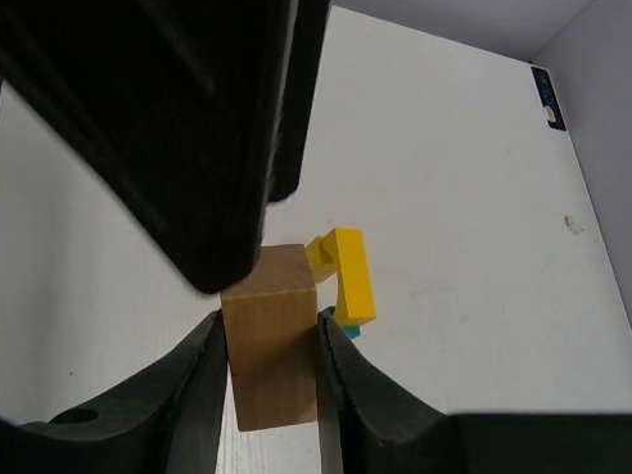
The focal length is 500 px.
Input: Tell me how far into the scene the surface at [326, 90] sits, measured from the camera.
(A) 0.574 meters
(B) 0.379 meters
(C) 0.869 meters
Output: A
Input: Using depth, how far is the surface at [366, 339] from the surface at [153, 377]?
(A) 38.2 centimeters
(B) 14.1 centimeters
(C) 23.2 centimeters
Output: A
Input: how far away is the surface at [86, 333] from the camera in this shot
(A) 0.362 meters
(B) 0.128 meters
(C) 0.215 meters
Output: A
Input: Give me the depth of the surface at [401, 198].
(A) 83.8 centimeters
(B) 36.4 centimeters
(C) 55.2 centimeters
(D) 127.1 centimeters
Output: C
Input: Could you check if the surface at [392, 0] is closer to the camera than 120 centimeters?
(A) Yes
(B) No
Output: A
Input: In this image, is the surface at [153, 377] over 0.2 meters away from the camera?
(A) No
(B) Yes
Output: A
